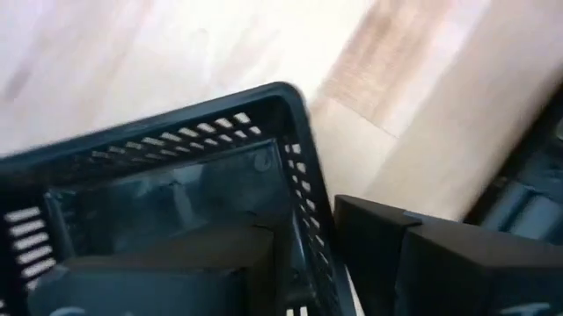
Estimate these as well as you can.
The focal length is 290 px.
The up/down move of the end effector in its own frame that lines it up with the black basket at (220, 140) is 2.0 cm up.
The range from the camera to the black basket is 12.9 cm.
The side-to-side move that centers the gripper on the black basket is 3.9 cm left.
